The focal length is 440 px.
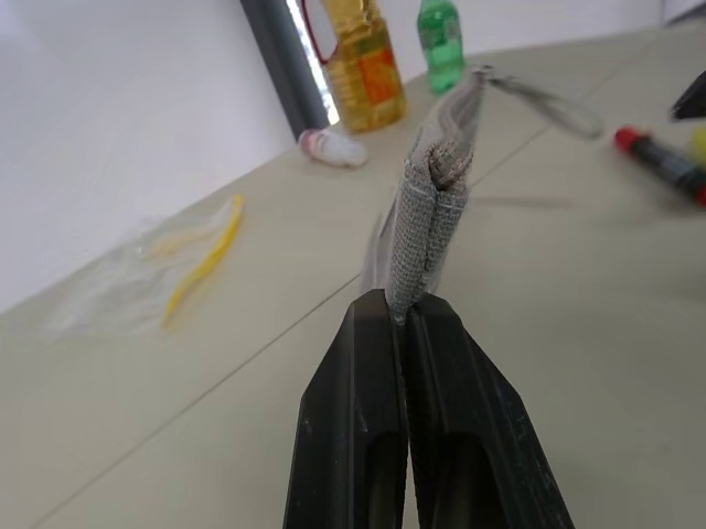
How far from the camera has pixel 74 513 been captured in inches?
9.31

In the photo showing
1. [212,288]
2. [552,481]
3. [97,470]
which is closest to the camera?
[552,481]

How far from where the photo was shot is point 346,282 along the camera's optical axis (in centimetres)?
32.4

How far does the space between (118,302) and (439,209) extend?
0.429 metres

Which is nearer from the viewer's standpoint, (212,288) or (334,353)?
(334,353)

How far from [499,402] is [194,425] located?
241 millimetres

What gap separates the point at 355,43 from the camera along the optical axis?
1.708ft

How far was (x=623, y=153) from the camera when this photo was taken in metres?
0.331

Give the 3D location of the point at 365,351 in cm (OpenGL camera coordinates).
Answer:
(0.2, -1.4, -7.0)

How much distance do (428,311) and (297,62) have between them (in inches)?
30.43

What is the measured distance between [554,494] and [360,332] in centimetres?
3.6

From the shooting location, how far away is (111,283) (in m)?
0.464

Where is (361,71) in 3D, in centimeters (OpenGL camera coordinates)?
(1.0, 24.4, -53.9)

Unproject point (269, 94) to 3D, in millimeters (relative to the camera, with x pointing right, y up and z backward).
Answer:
(-153, 319, -801)

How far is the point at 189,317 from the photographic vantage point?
0.362m

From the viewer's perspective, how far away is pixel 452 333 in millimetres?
72

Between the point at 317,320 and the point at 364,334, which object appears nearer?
the point at 364,334

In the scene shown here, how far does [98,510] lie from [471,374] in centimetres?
25.4

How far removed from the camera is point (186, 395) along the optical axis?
0.285 meters

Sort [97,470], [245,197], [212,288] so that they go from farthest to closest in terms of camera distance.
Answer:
[245,197] > [212,288] > [97,470]

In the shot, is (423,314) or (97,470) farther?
(97,470)

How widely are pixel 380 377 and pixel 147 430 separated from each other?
0.850 ft

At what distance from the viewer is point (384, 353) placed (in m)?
0.070
